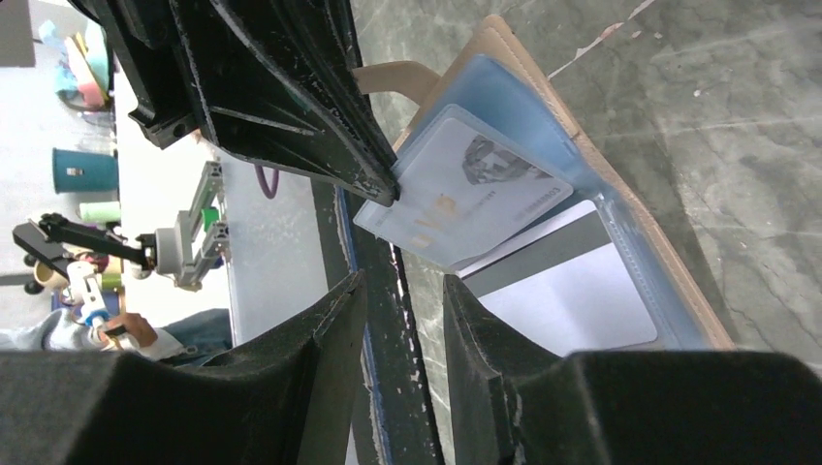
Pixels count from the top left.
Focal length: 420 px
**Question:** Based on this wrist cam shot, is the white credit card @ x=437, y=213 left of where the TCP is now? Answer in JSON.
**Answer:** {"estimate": false}

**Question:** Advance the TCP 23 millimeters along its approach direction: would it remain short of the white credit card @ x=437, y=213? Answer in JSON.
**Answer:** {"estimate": true}

